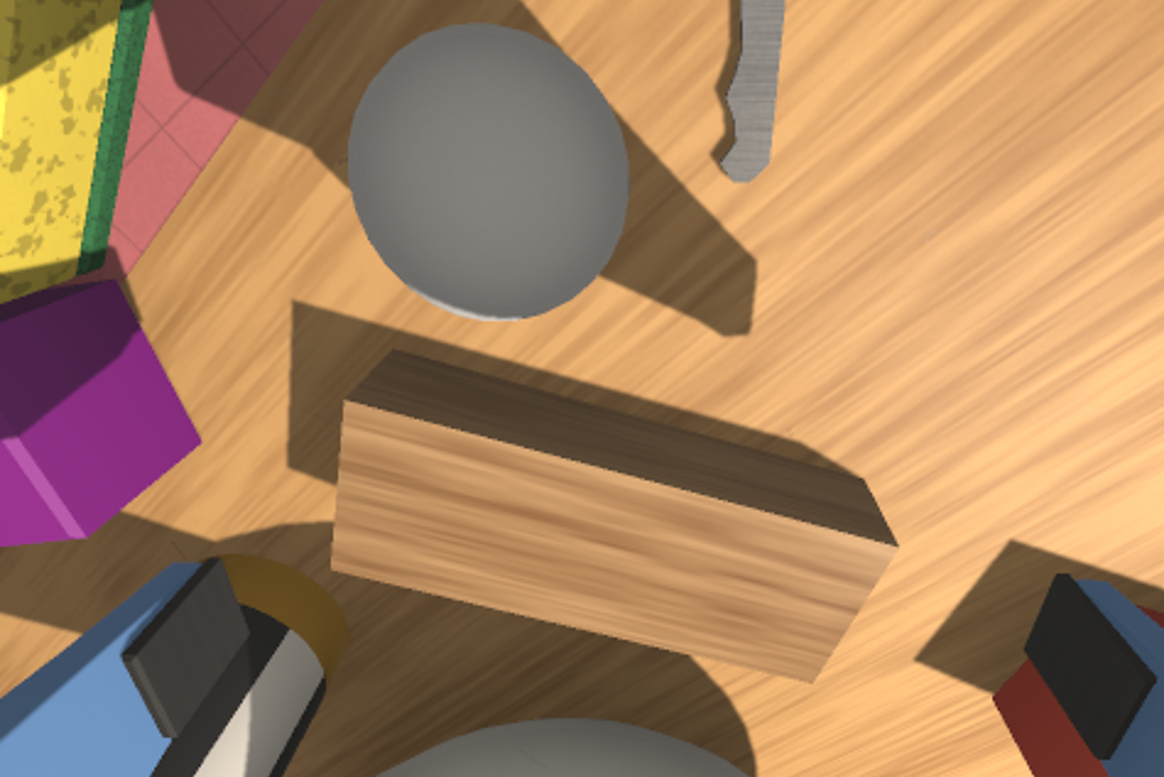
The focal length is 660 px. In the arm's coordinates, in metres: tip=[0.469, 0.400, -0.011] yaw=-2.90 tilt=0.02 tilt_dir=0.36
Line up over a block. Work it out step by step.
Block: pixel (601, 518)
Going straight down, the gripper lands at: (641, 409)
Gap right in the picture ≈ -0.007 m
Gap up in the picture ≈ -0.011 m
Picture right, in the arm's axes = (cos(yaw), sin(yaw)) = (cos(-2.90), sin(-2.90)) = (-0.971, -0.239)
Picture up, in the arm's axes = (-sin(yaw), cos(yaw)) = (0.239, -0.971)
Move = gap right × picture right + gap up × picture up = -0.007 × (-0.971, -0.239) + (-0.011) × (0.239, -0.971) = (0.004, 0.012) m
Goal = tip + move = (0.469, 0.400) + (0.004, 0.012) = (0.473, 0.412) m
Length of the move = √(0.004² + 0.012²) = 0.013 m
Already lined up (within 0.02 m)? 0.013 < 0.02, so yes
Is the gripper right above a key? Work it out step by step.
Key: pixel (755, 74)
Going straight down, the gripper lands at: (641, 409)
Gap right in the picture ≈ 0.016 m
Gap up in the picture ≈ 0.061 m
Picture right, in the arm's axes = (cos(yaw), sin(yaw)) = (cos(-2.90), sin(-2.90)) = (-0.971, -0.239)
Picture up, in the arm's axes = (-sin(yaw), cos(yaw)) = (0.239, -0.971)
Move = gap right × picture right + gap up × picture up = 0.016 × (-0.971, -0.239) + 0.061 × (0.239, -0.971) = (-0.001, -0.063) m
Goal = tip + move = (0.469, 0.400) + (-0.001, -0.063) = (0.468, 0.337) m
Length of the move = √((-0.001)² + (-0.063)²) = 0.063 m
Lined up (within 0.02 m)? 0.063 ≥ 0.02, so no
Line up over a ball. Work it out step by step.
Ball: pixel (488, 172)
Going straight down, the gripper lands at: (641, 409)
Gap right in the picture ≈ -0.018 m
Gap up in the picture ≈ 0.051 m
Picture right, in the arm's axes = (cos(yaw), sin(yaw)) = (cos(-2.90), sin(-2.90)) = (-0.971, -0.239)
Picture up, in the arm's axes = (-sin(yaw), cos(yaw)) = (0.239, -0.971)
Move = gap right × picture right + gap up × picture up = -0.018 × (-0.971, -0.239) + 0.051 × (0.239, -0.971) = (0.030, -0.045) m
Goal = tip + move = (0.469, 0.400) + (0.030, -0.045) = (0.499, 0.355) m
Length of the move = √(0.030² + (-0.045)²) = 0.054 m
Already lined up (within 0.02 m)? 0.054 ≥ 0.02, so no
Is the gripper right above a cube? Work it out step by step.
Cube: pixel (79, 413)
Going straight down, the gripper lands at: (641, 409)
Gap right in the picture ≈ -0.099 m
Gap up in the picture ≈ 0.009 m
Picture right, in the arm's axes = (cos(yaw), sin(yaw)) = (cos(-2.90), sin(-2.90)) = (-0.971, -0.239)
Picture up, in the arm's axes = (-sin(yaw), cos(yaw)) = (0.239, -0.971)
Move = gap right × picture right + gap up × picture up = -0.099 × (-0.971, -0.239) + 0.009 × (0.239, -0.971) = (0.098, 0.015) m
Goal = tip + move = (0.469, 0.400) + (0.098, 0.015) = (0.567, 0.415) m
Length of the move = √(0.098² + 0.015²) = 0.099 m
Lined up (within 0.02 m)? 0.099 ≥ 0.02, so no
